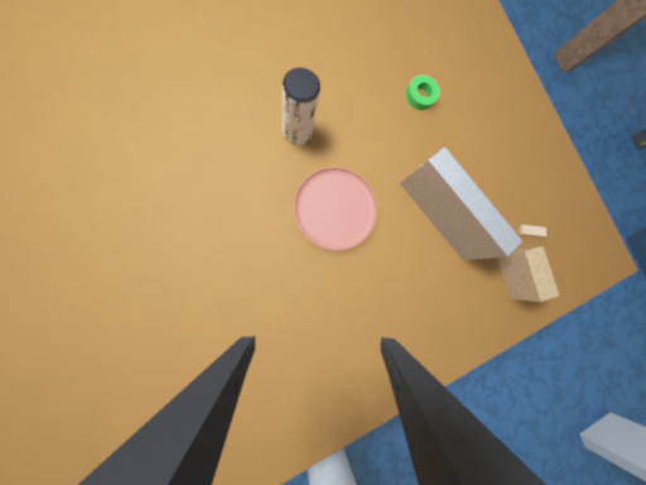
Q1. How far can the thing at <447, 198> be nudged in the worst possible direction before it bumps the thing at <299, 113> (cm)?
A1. approximately 19 cm

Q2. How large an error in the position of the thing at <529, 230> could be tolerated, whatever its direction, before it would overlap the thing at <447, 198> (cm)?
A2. approximately 10 cm

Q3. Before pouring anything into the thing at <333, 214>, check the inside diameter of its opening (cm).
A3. approximately 15 cm

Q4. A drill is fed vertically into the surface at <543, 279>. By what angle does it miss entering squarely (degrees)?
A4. approximately 0°

